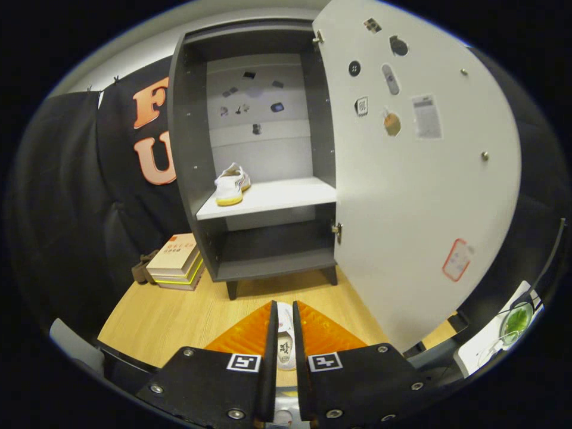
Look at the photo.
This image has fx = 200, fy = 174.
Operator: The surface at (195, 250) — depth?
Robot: Roughly 63.7 cm
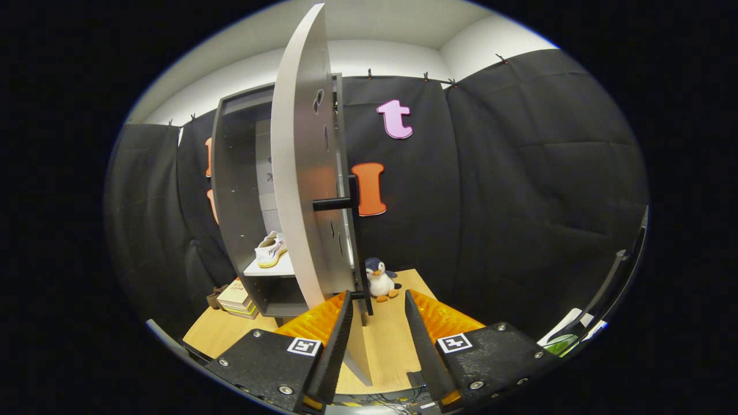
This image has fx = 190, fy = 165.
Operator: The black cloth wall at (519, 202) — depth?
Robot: Roughly 68.4 cm
